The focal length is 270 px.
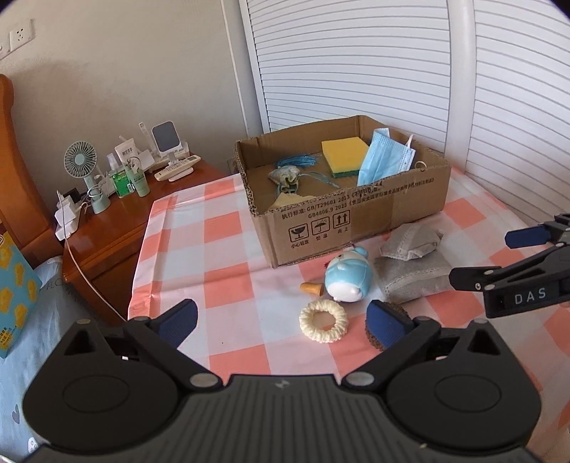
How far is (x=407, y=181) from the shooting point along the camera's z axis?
0.866 feet

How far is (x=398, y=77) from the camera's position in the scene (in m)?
0.459

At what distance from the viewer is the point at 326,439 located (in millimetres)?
40

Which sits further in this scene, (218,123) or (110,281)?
(218,123)

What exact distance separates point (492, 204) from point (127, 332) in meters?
0.448

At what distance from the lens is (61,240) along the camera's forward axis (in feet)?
1.781

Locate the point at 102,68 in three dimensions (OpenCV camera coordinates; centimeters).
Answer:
(-56.2, -53.0, 56.4)

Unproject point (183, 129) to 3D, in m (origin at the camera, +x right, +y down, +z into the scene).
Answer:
(-0.353, -0.388, 0.851)

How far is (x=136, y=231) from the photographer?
0.510 meters

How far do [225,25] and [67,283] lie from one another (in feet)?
3.118

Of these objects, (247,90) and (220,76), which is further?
(247,90)

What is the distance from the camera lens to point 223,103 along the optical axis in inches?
35.06

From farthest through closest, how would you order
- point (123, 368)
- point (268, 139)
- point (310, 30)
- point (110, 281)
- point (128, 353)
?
point (310, 30)
point (110, 281)
point (268, 139)
point (128, 353)
point (123, 368)

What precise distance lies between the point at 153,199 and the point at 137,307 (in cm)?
38.6

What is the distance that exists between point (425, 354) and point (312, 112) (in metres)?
0.797

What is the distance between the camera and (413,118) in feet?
1.612

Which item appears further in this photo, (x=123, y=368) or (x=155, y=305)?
(x=155, y=305)

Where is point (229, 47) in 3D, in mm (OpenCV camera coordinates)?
(-192, -697, 777)

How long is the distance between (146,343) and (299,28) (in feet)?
2.658

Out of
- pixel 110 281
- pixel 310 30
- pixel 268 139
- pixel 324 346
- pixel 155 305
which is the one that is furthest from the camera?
pixel 310 30

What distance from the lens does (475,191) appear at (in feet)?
1.113

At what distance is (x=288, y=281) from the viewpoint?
28.0 centimetres

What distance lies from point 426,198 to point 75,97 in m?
0.945
